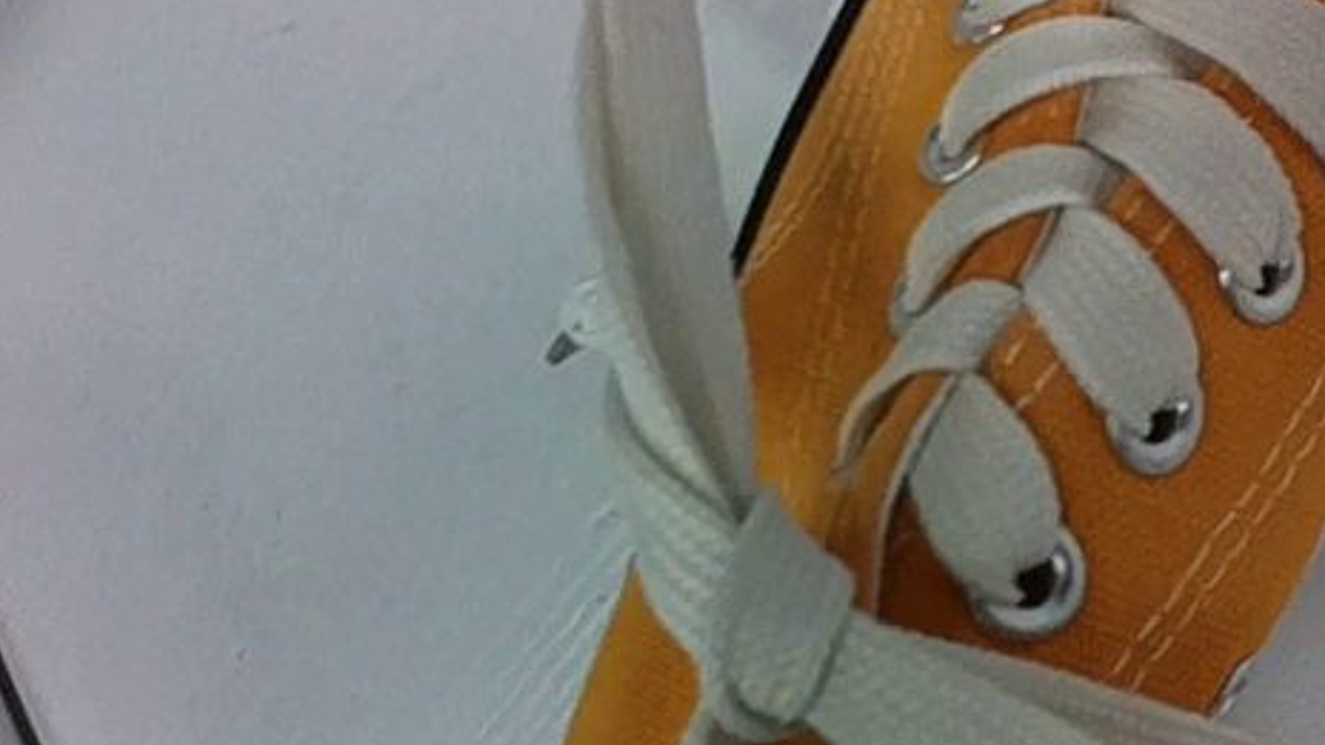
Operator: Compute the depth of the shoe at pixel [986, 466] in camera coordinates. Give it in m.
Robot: 0.073 meters
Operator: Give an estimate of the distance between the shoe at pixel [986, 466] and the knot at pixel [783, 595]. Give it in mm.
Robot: 19 millimeters
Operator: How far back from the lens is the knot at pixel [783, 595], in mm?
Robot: 65 millimeters
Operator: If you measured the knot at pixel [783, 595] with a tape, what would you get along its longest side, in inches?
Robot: 0.6 inches
